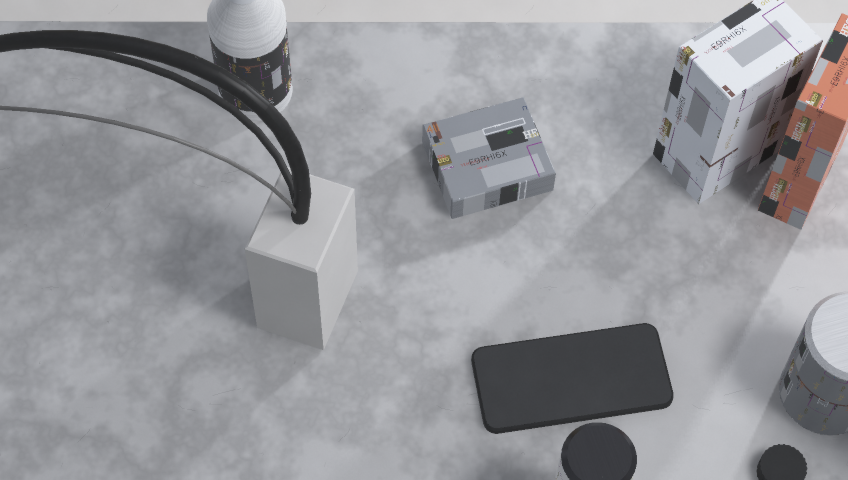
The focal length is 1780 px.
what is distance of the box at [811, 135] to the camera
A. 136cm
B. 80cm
A
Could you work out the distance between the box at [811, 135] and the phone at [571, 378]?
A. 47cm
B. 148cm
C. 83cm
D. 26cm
D
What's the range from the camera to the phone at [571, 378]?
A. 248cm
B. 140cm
B
